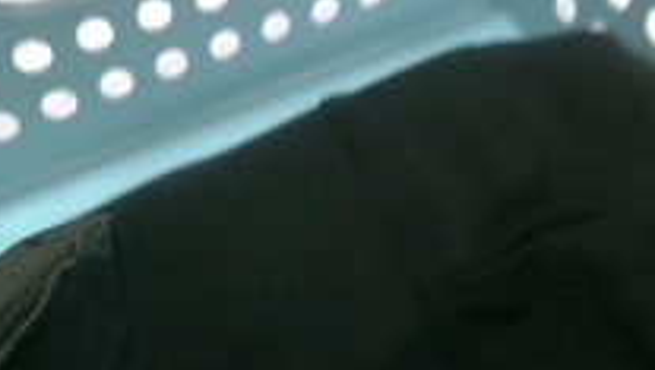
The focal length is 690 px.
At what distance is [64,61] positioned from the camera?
0.548 ft

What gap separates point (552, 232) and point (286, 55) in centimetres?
8.8

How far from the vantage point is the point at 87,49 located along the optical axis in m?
0.168

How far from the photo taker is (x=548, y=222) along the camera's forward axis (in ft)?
0.543

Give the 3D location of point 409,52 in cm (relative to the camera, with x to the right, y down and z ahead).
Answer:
(2.5, -4.1, 21.0)

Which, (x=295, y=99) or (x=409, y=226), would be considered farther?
(x=295, y=99)

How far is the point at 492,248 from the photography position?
0.164 meters

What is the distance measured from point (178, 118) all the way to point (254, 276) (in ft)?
0.173

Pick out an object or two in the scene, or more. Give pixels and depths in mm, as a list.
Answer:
- black cloth [457,343]: 156 mm

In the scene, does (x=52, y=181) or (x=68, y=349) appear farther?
(x=52, y=181)

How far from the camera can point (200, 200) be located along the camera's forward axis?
0.183m

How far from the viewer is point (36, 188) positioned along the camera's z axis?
0.185m

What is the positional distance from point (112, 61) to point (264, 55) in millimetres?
41

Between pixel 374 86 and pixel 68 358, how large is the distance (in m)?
0.136

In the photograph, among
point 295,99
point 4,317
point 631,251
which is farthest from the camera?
point 295,99

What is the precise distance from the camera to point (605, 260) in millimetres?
159

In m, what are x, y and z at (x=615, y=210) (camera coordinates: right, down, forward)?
(0.070, 0.006, 0.163)

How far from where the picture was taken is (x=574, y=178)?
6.66 inches
